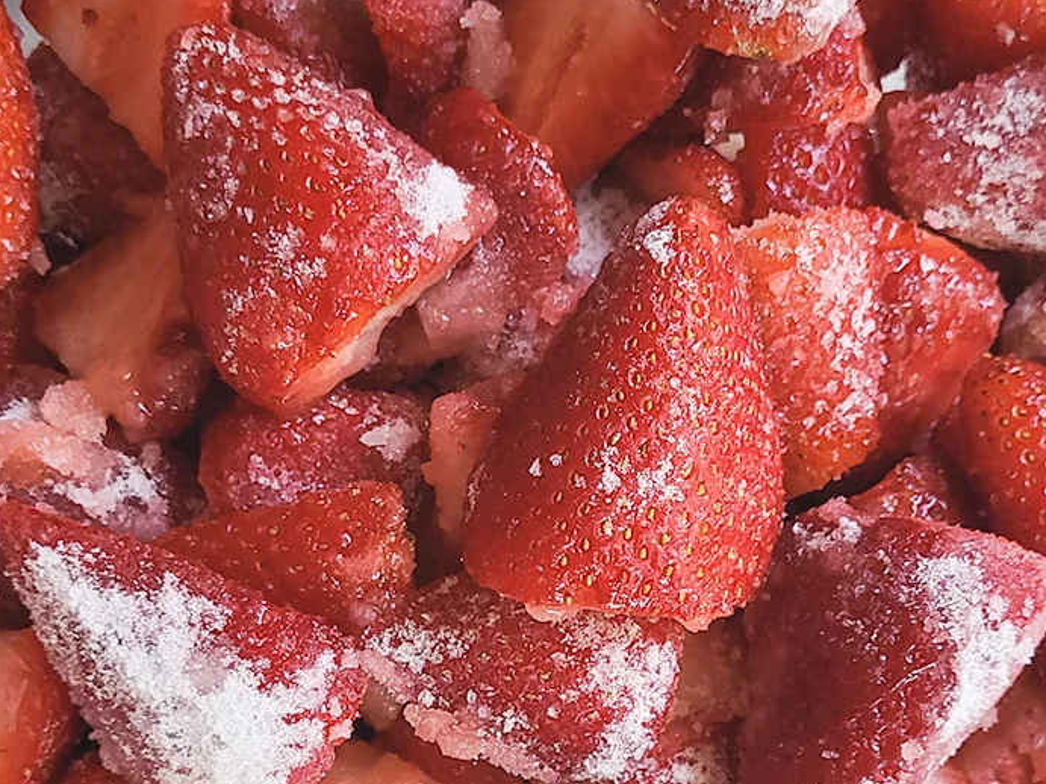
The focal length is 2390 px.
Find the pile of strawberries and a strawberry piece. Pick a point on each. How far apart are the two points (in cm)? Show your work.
Pile of strawberries: at (550, 601), depth ~ 25.2 cm
Strawberry piece: at (636, 442), depth ~ 25.0 cm
Offset across the image ~ 1.9 cm
Depth offset = 25.2 - 25.0 = 0.2 cm
Distance = sqrt(offset across the image**2 + depth offset**2) = sqrt(1.9**2 + 0.2**2) = 1.9 cm
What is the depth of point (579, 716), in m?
0.264
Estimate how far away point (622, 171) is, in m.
0.290
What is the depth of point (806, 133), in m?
0.278
